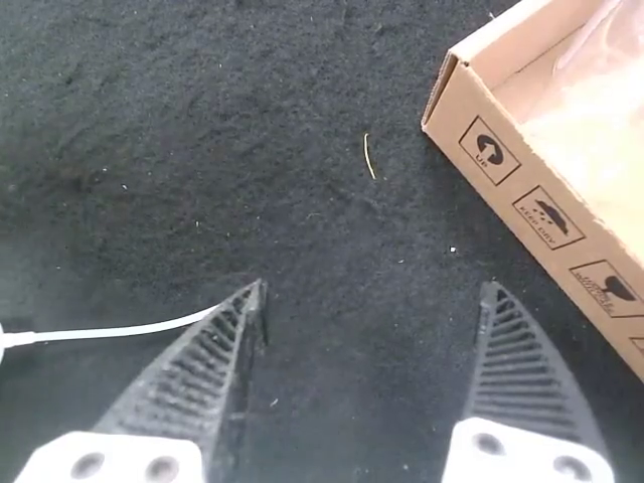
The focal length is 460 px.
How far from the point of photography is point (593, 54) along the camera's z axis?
198 mm

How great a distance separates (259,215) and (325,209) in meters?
0.028

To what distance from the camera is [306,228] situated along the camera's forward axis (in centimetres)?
19.1

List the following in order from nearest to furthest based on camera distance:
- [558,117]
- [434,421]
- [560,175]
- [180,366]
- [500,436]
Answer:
[500,436] → [180,366] → [560,175] → [434,421] → [558,117]

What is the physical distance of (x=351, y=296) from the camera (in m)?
0.183

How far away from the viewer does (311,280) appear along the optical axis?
185 mm

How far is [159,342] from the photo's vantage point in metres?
0.181

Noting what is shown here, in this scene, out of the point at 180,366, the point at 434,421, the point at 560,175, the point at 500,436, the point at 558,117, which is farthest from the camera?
the point at 558,117

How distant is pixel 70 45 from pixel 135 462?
208mm

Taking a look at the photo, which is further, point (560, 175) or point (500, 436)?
point (560, 175)

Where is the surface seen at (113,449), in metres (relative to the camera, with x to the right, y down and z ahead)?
(-0.034, 0.035, 0.076)

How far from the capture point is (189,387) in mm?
93

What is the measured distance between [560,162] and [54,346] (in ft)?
0.717

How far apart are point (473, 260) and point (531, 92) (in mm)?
80

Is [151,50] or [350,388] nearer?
[350,388]

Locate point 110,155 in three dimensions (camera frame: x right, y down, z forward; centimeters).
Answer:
(-9.0, -3.5, 20.1)

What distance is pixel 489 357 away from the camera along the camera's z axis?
0.101 m

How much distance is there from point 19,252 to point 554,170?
0.205 meters

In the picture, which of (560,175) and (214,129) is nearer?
(560,175)

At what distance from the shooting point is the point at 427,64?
209 mm

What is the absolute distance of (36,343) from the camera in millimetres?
182

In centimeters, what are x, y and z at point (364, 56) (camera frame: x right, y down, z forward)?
(2.2, -8.2, 21.1)

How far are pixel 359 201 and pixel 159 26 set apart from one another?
12.8cm
